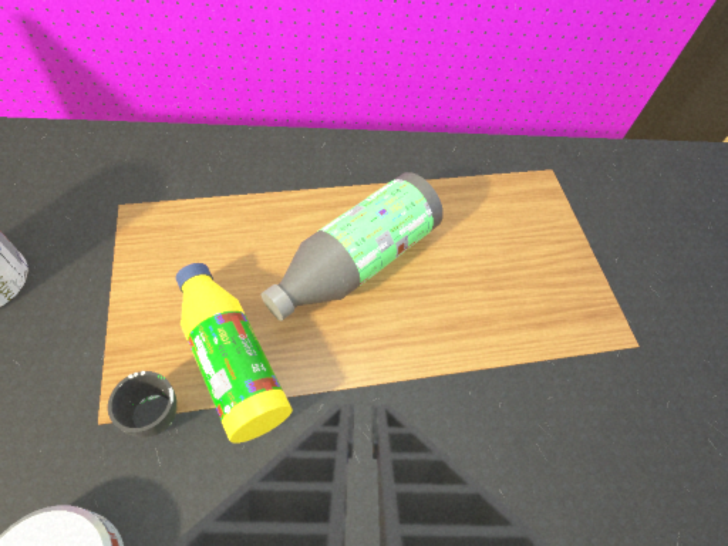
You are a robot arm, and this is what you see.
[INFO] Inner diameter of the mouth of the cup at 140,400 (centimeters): 4.2
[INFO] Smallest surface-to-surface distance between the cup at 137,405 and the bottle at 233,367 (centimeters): 2.4
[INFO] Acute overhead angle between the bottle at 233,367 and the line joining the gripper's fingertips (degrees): 60
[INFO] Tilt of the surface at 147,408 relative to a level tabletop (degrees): 1
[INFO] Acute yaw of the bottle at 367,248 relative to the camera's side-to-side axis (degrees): 43
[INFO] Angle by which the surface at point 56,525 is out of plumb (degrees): 90
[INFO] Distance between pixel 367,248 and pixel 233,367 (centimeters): 15.3
